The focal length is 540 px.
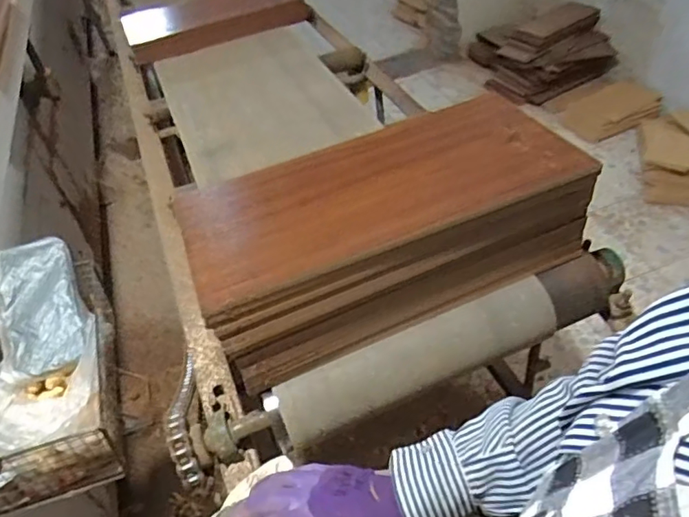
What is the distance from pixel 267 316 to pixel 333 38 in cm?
145.0

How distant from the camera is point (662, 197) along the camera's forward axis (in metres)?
2.091

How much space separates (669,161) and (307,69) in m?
1.581

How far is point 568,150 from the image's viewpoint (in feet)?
2.286

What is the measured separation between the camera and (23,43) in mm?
1469

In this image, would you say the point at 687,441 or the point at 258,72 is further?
the point at 258,72

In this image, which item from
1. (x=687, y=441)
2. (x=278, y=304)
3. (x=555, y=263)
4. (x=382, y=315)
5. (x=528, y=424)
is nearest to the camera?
(x=687, y=441)

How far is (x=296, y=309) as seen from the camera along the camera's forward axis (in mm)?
618

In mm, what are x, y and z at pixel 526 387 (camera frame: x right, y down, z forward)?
(444, 315, 1321)

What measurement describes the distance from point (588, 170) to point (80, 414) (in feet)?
2.062

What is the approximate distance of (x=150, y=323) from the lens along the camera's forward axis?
1.742 m

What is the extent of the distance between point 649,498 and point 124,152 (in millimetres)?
2834

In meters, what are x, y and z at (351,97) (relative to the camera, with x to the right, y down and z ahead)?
(0.015, -0.380, 1.281)

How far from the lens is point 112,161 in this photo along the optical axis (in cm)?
255.3

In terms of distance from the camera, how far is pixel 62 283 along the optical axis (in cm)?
65.3

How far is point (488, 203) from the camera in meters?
0.644

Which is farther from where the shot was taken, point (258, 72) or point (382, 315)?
point (258, 72)

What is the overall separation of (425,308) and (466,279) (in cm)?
6.6

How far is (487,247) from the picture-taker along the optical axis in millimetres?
688

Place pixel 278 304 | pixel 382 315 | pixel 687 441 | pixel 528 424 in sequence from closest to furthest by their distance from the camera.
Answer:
pixel 687 441 < pixel 528 424 < pixel 278 304 < pixel 382 315

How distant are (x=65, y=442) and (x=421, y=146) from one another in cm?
55.5

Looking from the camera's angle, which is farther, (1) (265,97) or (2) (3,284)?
(1) (265,97)

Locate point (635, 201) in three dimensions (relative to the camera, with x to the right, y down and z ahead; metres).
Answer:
(1.112, -0.217, 2.068)
